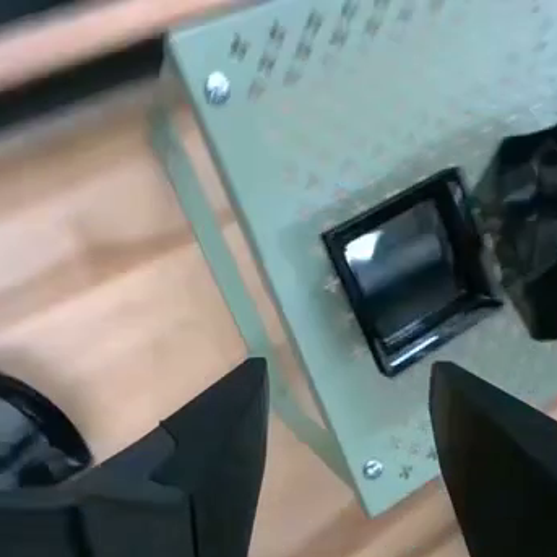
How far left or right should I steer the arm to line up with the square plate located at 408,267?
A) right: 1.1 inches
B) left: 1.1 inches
A
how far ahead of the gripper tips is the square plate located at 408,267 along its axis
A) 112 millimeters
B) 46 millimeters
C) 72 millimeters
A
